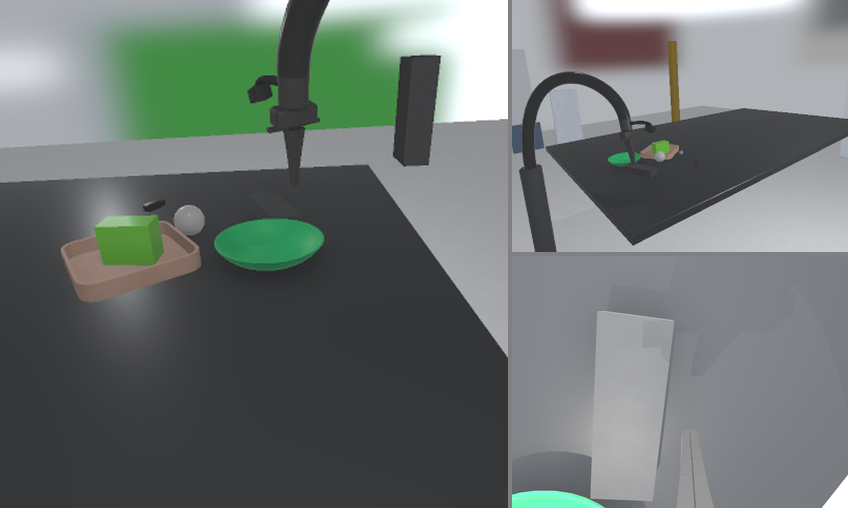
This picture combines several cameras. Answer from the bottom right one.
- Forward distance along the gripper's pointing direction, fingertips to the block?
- 0.9 inches
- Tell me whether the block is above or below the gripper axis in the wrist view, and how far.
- up: 0.3 inches
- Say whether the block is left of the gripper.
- yes
